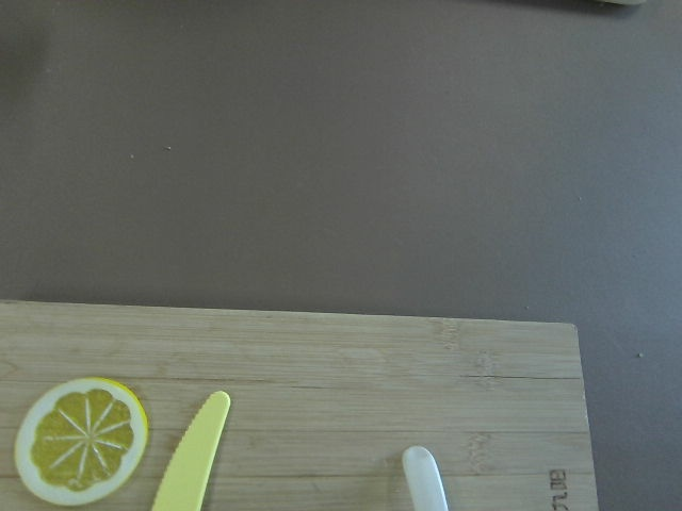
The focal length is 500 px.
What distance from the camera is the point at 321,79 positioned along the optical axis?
1.099 ft

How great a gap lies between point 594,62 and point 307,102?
0.232 metres

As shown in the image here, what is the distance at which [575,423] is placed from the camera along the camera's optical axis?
282mm

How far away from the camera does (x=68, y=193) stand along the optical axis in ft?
0.926

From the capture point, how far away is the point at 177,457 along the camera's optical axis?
0.237 m

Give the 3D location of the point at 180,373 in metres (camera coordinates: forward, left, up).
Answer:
(0.252, 0.082, -0.058)

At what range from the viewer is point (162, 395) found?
24.7 cm

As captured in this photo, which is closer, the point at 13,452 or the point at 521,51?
the point at 13,452

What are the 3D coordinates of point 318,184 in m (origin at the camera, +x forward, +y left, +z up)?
(0.312, 0.015, 0.047)

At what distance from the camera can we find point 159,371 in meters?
0.250

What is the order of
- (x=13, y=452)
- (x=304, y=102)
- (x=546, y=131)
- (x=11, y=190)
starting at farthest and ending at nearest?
1. (x=546, y=131)
2. (x=304, y=102)
3. (x=11, y=190)
4. (x=13, y=452)

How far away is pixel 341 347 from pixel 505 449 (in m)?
0.105

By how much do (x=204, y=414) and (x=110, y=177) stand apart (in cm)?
14.8

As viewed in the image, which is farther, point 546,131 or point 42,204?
point 546,131

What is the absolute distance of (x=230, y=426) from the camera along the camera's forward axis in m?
0.249

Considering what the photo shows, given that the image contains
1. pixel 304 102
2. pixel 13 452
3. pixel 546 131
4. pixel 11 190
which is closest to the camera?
pixel 13 452

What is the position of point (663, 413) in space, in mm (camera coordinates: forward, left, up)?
(310, -202, -98)

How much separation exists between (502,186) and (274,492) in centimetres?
23.6

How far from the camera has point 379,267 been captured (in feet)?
0.996

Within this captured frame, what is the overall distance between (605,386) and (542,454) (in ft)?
0.228

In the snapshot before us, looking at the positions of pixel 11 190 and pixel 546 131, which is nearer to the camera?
pixel 11 190

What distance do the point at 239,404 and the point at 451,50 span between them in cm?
28.4

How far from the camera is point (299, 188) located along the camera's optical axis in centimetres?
30.9
